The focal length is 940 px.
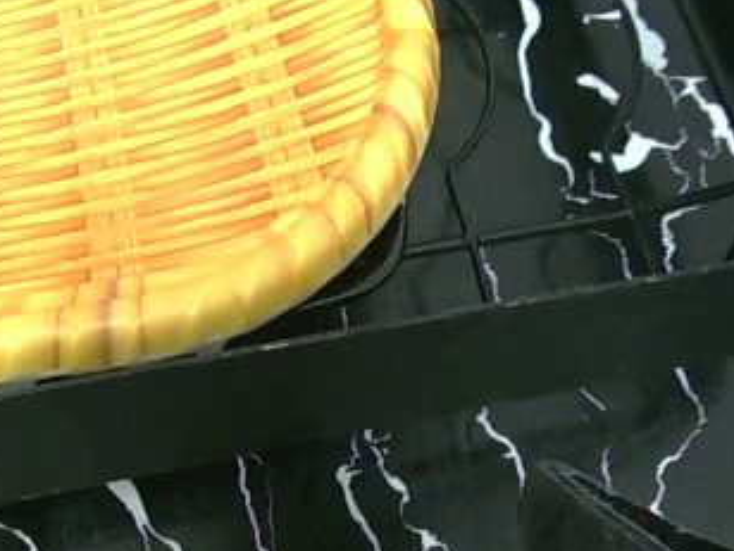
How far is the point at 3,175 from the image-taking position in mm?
166

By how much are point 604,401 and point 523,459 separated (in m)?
0.02

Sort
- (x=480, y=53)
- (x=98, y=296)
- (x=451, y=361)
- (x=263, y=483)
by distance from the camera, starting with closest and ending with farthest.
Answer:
(x=98, y=296) → (x=451, y=361) → (x=263, y=483) → (x=480, y=53)

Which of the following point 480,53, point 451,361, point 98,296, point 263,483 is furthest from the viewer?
point 480,53

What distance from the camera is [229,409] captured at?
0.16 m

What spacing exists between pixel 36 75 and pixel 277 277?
2.76 inches

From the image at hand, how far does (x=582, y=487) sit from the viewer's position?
133mm

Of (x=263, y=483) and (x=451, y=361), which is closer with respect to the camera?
(x=451, y=361)

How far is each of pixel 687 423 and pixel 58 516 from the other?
138 millimetres

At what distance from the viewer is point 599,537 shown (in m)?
0.12

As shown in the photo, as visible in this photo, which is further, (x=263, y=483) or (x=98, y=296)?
(x=263, y=483)

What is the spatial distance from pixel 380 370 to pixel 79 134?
0.07 metres

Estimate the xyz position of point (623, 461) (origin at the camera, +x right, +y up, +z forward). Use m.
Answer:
(0.055, -0.041, 0.206)

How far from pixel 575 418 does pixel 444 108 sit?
0.279ft

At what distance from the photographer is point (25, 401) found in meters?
0.14

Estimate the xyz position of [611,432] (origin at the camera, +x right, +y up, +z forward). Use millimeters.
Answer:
(53, -35, 209)

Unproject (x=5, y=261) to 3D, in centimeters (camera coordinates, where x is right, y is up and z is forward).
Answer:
(-6.2, 0.3, 15.5)

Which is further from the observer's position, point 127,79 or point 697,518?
point 697,518

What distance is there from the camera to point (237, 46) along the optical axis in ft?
0.58

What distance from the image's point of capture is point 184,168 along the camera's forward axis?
0.538ft

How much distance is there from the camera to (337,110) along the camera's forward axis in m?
0.17

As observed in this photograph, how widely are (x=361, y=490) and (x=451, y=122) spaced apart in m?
0.10

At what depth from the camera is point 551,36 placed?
257 mm
